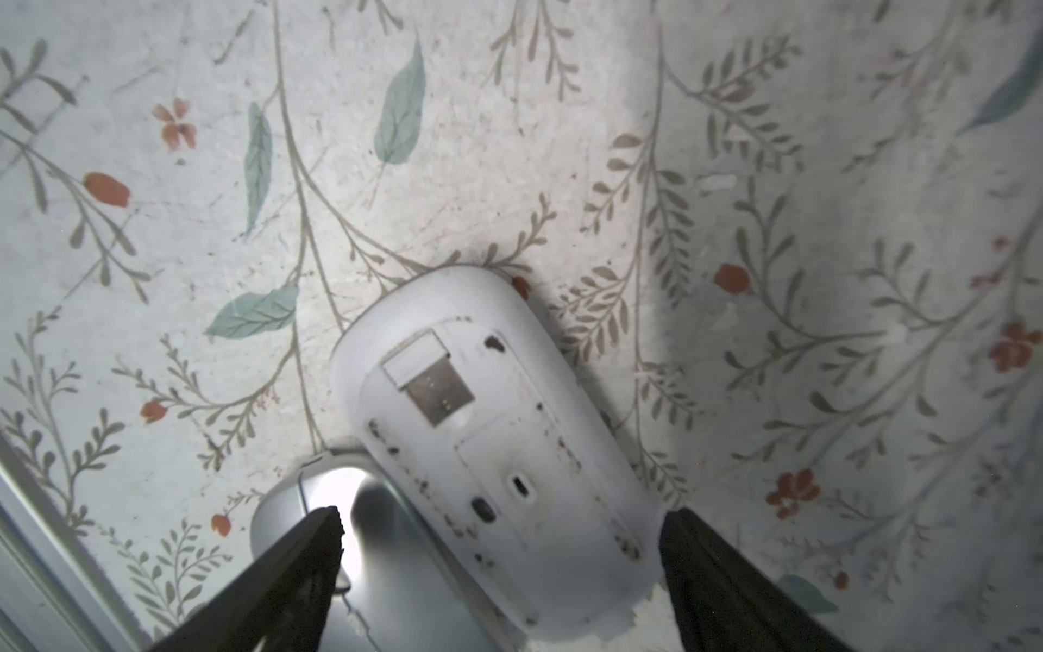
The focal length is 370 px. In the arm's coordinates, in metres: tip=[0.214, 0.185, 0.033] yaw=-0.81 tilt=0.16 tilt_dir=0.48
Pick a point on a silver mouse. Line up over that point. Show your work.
Silver mouse: at (390, 565)
Where the gripper would land: (507, 520)
Gap right in the picture ≈ -0.034 m
Gap up in the picture ≈ -0.021 m
Picture right, in the arm's axes = (cos(yaw), sin(yaw)) = (cos(-0.81), sin(-0.81)) = (0.689, -0.724)
Picture up, in the arm's axes = (-sin(yaw), cos(yaw)) = (0.724, 0.689)
Move = gap right · picture right + gap up · picture up = -0.034 · (0.689, -0.724) + (-0.021) · (0.724, 0.689) = (-0.039, 0.010) m
New position = tip + move = (0.214, 0.185) + (-0.039, 0.010) = (0.175, 0.195) m
Length of the move = √((-0.039)² + 0.010²) = 0.040 m
Lined up before the move (within 0.02 m)? 0.040 ≥ 0.02, so no
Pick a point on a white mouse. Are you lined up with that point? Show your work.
White mouse: at (485, 452)
Where the gripper would land: (507, 520)
Gap right in the picture ≈ -0.005 m
Gap up in the picture ≈ 0.020 m
Picture right, in the arm's axes = (cos(yaw), sin(yaw)) = (cos(-0.81), sin(-0.81)) = (0.689, -0.724)
Picture up, in the arm's axes = (-sin(yaw), cos(yaw)) = (0.724, 0.689)
Move = gap right · picture right + gap up · picture up = -0.005 · (0.689, -0.724) + 0.020 · (0.724, 0.689) = (0.011, 0.017) m
New position = tip + move = (0.214, 0.185) + (0.011, 0.017) = (0.225, 0.202) m
Length of the move = √(0.011² + 0.017²) = 0.02025 m
Lined up (within 0.02 m)? 0.02025 ≥ 0.02, so no
